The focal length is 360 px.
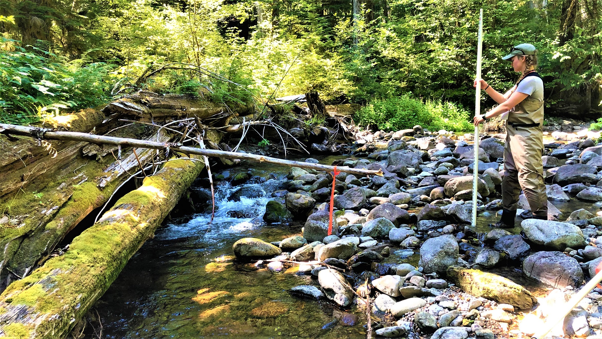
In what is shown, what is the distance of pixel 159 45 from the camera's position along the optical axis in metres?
12.7

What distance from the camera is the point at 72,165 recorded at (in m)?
4.57

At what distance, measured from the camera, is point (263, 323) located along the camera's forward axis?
3320 mm

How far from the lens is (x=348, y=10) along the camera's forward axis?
25828 millimetres

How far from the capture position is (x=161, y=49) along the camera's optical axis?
476 inches

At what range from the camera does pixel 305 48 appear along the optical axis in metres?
18.2

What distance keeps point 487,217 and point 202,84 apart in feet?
20.7

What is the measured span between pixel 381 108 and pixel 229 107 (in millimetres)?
9867

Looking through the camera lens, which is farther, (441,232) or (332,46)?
(332,46)

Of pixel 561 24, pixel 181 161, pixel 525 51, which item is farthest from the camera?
pixel 561 24

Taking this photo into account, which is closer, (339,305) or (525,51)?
(339,305)

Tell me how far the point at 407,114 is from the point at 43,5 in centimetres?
1503

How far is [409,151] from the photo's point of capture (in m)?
10.8

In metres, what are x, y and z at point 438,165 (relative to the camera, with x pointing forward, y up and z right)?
(9.54, 0.11, 3.65)

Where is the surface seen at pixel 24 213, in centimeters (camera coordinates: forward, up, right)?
(358, -44, -275)

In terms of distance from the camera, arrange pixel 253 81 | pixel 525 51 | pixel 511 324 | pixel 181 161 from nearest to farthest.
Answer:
pixel 511 324 → pixel 525 51 → pixel 181 161 → pixel 253 81

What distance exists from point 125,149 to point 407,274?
4551 mm

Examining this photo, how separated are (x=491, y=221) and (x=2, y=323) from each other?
572 centimetres

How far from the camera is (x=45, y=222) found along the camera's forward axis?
3691mm

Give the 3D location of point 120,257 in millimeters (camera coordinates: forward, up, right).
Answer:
(3496, -851, -1753)

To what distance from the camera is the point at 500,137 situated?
1425 centimetres

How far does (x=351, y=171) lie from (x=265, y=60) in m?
11.2
